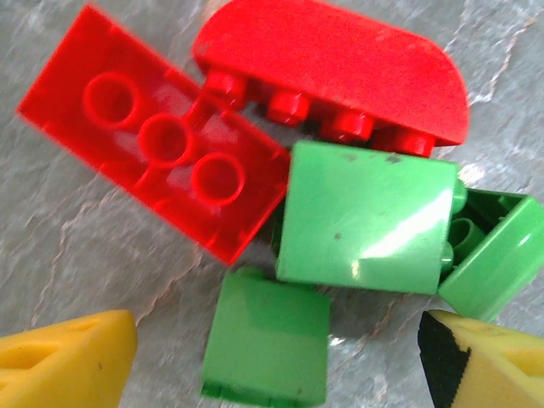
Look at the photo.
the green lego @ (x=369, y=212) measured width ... 0.04 meters
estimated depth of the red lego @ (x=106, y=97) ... 0.08 meters
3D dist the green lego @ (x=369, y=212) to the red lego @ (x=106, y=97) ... 0.07 meters
